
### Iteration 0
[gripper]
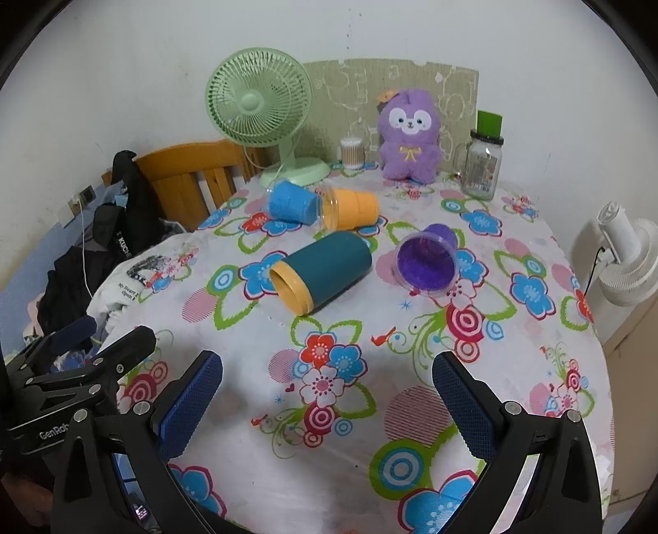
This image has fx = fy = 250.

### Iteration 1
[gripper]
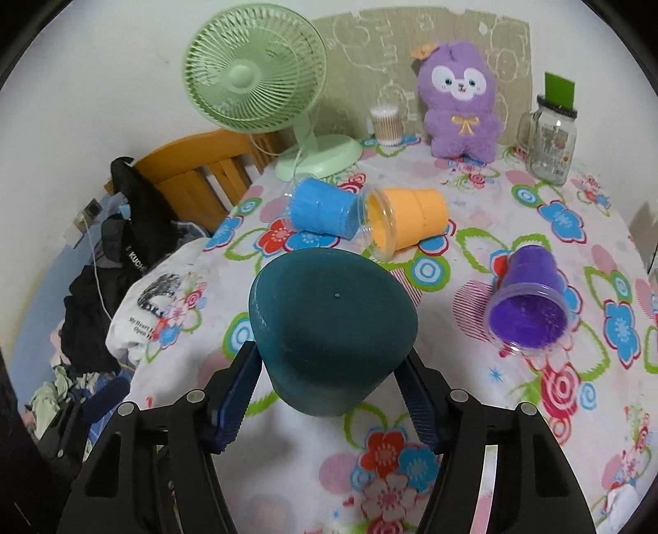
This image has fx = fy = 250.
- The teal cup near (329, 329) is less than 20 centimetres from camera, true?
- yes
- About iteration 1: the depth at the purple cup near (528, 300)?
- 18.3 centimetres
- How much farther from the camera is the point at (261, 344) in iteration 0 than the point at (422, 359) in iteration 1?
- 6.7 centimetres
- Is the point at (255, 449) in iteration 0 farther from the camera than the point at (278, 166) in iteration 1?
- no
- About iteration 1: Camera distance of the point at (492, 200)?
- 27.9 centimetres
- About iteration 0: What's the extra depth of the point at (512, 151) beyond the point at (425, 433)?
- 26.8 centimetres
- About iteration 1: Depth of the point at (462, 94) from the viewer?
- 26.8 centimetres
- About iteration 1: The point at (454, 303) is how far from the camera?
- 21.5 centimetres
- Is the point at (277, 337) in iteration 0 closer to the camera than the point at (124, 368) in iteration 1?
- yes
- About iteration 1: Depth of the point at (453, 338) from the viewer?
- 19.6 centimetres
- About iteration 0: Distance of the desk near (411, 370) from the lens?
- 22.3 centimetres
